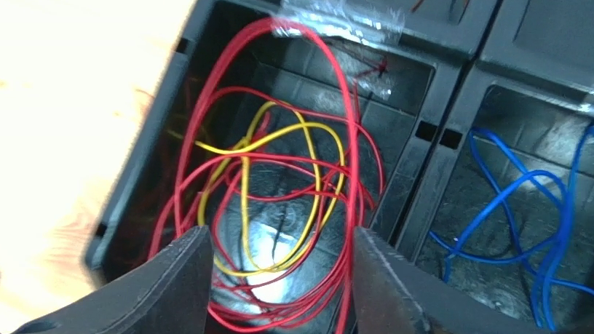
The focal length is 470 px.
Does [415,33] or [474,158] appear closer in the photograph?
[415,33]

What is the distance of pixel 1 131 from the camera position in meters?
0.316

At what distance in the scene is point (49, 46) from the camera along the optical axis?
318 mm

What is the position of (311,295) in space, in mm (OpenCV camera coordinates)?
(8, 70, 253)

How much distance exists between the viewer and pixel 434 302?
0.085m

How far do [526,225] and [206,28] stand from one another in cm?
18.6

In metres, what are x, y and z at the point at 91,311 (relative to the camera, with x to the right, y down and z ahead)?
(-0.035, 0.025, 0.078)

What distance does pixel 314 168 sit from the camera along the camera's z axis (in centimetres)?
26.0

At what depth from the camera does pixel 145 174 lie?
0.689 ft

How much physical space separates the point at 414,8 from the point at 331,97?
69mm

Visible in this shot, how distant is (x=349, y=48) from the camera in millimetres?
205

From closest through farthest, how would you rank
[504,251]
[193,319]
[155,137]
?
1. [193,319]
2. [155,137]
3. [504,251]

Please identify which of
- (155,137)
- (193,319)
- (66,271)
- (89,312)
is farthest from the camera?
(66,271)

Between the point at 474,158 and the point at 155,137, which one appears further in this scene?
the point at 474,158

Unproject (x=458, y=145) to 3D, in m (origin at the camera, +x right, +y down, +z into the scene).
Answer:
(0.061, -0.008, 0.179)

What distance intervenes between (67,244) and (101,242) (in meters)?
0.110

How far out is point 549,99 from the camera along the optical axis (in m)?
0.175

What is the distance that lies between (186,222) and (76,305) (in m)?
0.166

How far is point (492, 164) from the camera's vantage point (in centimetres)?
25.0

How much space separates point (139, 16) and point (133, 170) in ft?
0.482

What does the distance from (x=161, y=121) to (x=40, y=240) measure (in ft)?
0.515

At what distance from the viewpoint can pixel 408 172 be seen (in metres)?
0.183

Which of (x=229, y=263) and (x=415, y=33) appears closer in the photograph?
(x=415, y=33)
